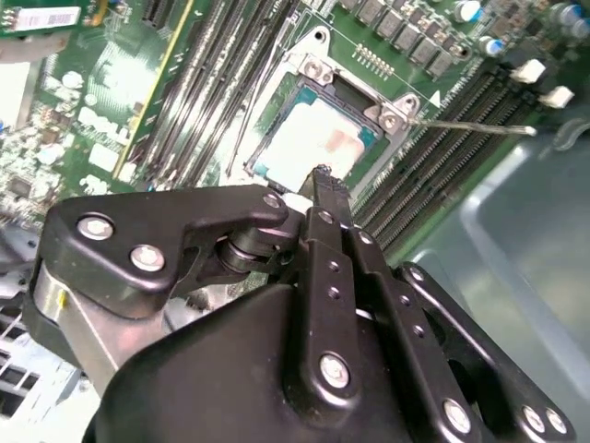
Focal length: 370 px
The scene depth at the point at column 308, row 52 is 17.2cm.
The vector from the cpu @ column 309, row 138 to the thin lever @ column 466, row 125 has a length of 7.4cm.
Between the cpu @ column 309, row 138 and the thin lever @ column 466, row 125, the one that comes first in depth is the thin lever.
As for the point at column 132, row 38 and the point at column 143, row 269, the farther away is the point at column 132, row 38.
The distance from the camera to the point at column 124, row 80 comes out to 18.1cm.
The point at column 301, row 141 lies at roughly 18.7cm from the camera.
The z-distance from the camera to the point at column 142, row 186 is 19.3cm.
